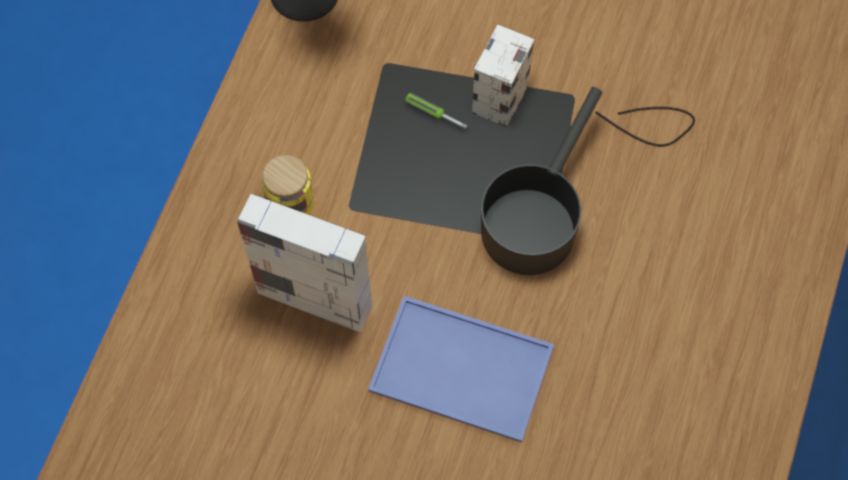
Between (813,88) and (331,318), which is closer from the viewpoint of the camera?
(331,318)

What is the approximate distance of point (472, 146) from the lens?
8.664ft

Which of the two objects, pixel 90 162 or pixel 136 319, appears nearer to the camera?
pixel 136 319

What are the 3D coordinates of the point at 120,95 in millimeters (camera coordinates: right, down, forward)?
(-767, -365, 3703)

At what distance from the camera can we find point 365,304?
8.031 feet

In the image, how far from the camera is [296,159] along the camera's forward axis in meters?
2.500

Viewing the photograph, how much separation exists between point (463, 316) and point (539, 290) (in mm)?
142

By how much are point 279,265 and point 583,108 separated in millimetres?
603

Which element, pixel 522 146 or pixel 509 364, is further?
pixel 522 146

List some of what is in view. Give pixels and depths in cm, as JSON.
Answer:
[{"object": "screwdriver", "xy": [430, 109], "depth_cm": 264.8}, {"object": "box", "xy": [502, 75], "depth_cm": 251.7}]

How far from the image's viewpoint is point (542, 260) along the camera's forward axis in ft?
8.135

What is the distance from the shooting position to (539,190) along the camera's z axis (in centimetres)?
259.4

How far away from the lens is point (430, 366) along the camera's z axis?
247.0 cm

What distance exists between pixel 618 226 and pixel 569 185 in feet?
0.442

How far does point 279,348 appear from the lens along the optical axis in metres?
2.487

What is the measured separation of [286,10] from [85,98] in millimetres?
1134

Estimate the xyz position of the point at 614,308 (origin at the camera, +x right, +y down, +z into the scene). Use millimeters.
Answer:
(327, 117, 2514)

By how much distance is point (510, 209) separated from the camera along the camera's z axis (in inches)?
101.78
